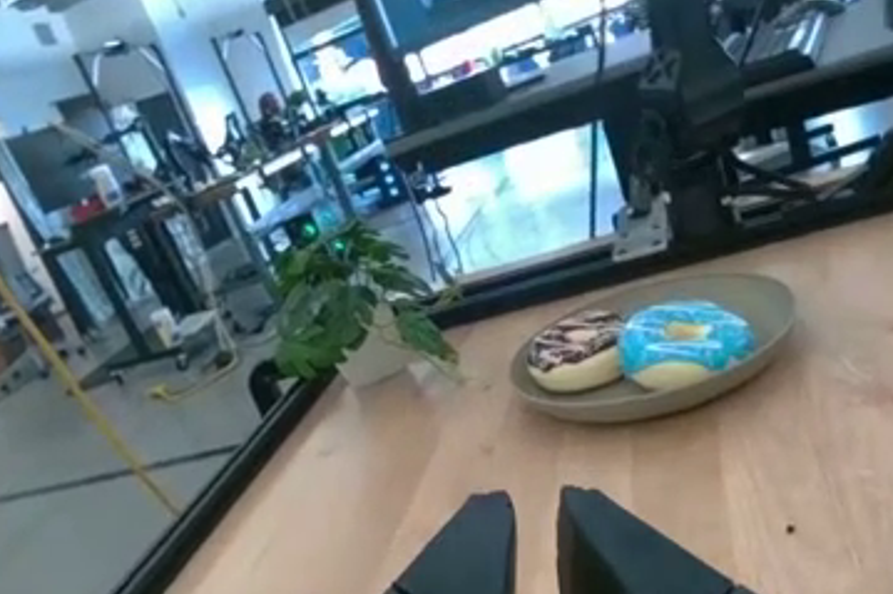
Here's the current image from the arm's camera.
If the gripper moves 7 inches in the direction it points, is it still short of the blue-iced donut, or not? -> Yep
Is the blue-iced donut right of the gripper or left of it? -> right
